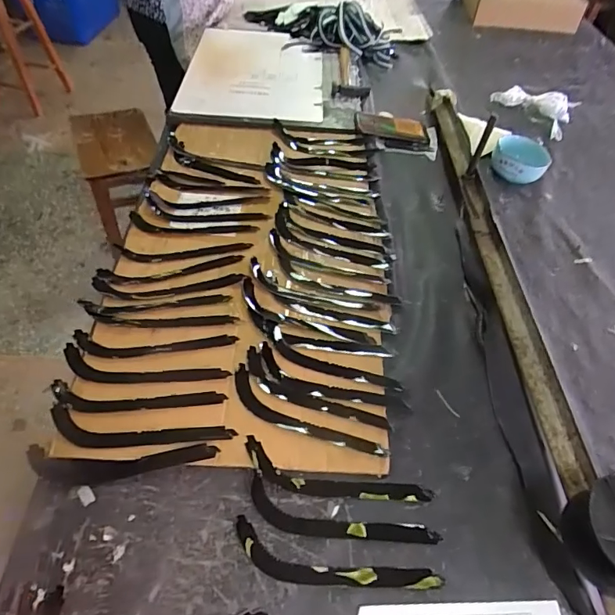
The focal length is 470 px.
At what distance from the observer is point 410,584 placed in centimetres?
47.0

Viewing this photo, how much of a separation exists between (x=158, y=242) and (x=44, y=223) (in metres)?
1.644

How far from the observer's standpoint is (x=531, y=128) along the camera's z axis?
1.101 metres

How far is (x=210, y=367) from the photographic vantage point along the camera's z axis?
61.4cm

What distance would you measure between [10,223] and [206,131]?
154.7cm

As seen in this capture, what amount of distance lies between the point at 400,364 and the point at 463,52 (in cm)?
113.3

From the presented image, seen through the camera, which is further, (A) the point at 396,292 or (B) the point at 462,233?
(B) the point at 462,233

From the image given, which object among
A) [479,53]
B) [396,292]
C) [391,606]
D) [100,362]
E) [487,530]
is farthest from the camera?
[479,53]

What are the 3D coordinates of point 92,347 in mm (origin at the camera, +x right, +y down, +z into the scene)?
(-286, 54, 620)

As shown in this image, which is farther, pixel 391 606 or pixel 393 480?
pixel 393 480

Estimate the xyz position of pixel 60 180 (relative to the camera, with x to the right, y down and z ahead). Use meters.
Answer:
(-1.264, -0.651, 2.388)

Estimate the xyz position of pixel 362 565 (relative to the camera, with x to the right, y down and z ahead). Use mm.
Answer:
(56, 263, 476)

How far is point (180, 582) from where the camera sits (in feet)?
1.515

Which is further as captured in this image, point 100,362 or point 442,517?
point 100,362

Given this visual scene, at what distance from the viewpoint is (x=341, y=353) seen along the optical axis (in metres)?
0.639

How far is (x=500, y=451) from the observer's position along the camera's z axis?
57.2 centimetres

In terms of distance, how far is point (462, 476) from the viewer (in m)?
0.549

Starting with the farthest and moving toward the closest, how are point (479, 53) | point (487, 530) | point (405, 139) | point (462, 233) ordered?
1. point (479, 53)
2. point (405, 139)
3. point (462, 233)
4. point (487, 530)

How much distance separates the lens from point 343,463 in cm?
54.4

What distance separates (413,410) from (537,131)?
2.730 ft

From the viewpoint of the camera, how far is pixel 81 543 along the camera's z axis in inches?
18.91

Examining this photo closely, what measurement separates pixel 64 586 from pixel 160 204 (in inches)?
23.37

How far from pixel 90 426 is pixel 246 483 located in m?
0.199
